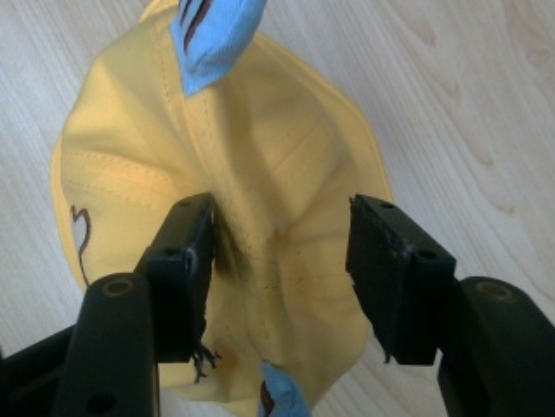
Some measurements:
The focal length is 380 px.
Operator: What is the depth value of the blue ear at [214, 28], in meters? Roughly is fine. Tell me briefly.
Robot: The blue ear at [214, 28] has a depth from the camera of 0.07 m.
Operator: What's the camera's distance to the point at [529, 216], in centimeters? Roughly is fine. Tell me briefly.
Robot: The point at [529, 216] has a depth from the camera of 26 cm.
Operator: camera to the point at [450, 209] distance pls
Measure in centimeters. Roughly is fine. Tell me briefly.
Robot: Along the camera's viewing axis, the point at [450, 209] is 25 cm out.
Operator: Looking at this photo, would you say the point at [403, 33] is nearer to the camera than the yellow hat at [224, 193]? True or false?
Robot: False.
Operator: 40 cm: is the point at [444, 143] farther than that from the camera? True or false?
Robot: False.
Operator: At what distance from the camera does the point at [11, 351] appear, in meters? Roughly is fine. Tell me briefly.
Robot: From the viewpoint of this photo, the point at [11, 351] is 0.21 m away.
